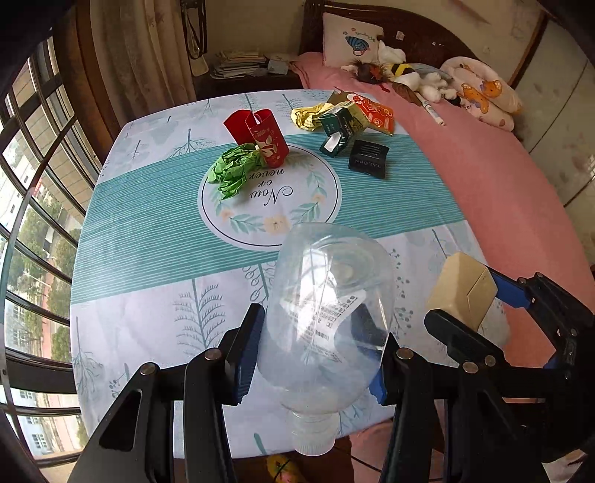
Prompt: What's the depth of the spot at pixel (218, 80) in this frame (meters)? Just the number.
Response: 0.836

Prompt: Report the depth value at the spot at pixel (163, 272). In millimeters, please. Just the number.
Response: 244

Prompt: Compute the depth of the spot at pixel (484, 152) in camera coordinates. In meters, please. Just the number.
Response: 0.788

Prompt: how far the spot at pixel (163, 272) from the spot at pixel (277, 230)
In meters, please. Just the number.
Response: 0.157

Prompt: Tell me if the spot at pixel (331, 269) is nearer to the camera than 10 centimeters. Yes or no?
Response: yes

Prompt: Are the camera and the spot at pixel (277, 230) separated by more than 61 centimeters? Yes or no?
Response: no

